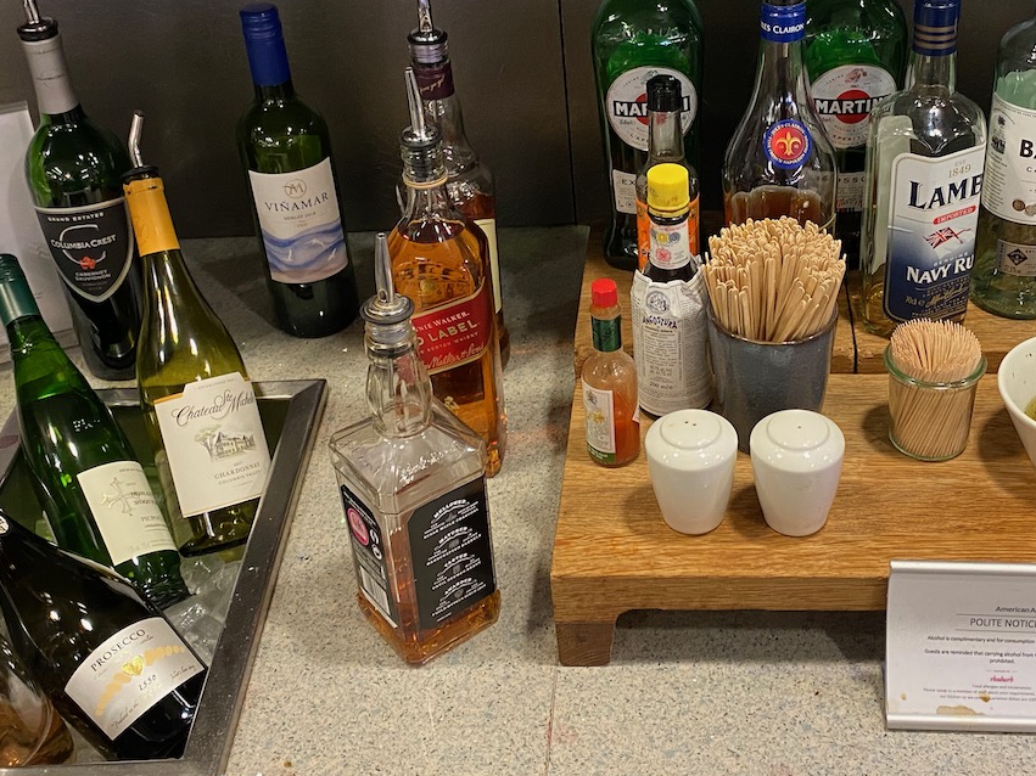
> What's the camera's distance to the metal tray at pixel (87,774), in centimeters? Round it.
111 cm
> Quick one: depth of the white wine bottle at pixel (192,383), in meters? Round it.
1.25 m
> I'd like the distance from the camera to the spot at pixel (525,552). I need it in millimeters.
1267 mm
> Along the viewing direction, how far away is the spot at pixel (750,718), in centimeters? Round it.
115 cm
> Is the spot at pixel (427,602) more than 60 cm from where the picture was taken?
Yes
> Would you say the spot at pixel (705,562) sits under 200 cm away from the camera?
Yes
